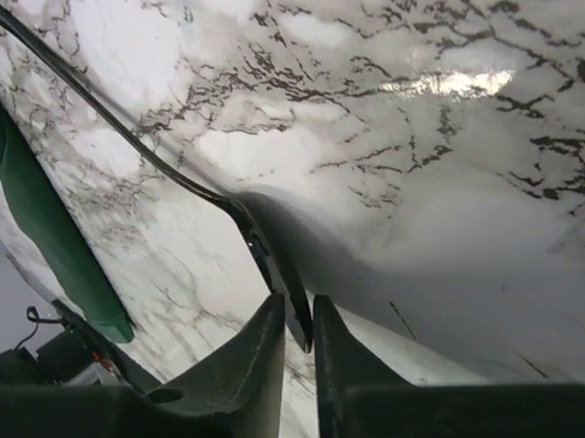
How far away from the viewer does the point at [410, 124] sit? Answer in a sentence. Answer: The scene depth at the point at [410, 124] is 9.4 cm.
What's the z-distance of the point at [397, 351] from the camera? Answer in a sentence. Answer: In this image, the depth of the point at [397, 351] is roughly 14.2 cm.
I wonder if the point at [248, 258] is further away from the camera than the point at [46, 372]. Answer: no
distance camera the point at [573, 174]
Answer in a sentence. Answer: The distance from the camera to the point at [573, 174] comes out to 7.6 cm.
